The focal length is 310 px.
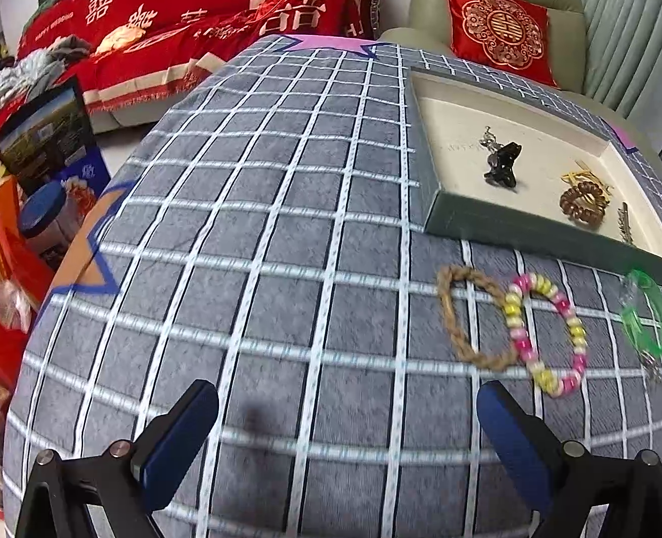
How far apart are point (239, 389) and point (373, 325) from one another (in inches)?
2.78

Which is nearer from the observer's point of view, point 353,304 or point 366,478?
point 366,478

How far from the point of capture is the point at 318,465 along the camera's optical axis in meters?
0.112

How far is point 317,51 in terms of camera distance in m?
0.374

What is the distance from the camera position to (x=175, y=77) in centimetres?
81.0

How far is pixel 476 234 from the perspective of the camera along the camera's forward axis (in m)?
0.174

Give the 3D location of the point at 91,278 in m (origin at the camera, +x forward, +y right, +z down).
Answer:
(0.154, -0.152, 0.002)

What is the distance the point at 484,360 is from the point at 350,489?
3.44 inches

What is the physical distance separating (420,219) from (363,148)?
0.261ft

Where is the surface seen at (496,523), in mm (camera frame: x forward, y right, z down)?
(92, 76, 116)

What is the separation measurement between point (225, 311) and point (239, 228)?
0.176 ft

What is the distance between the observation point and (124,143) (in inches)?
43.16

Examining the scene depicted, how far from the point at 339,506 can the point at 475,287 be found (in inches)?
5.26

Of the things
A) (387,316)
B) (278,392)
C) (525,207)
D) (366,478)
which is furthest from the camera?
(525,207)

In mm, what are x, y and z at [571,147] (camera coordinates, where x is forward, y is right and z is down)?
(281, 295, -161)

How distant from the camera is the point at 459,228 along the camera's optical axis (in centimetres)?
17.3

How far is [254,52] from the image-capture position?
1.207ft

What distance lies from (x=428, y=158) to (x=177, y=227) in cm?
16.0

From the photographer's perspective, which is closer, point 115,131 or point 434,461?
point 434,461

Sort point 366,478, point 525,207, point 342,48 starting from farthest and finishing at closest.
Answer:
1. point 342,48
2. point 525,207
3. point 366,478

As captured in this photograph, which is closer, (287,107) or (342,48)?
(287,107)

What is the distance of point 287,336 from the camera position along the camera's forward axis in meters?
0.144

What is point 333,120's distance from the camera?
251 millimetres
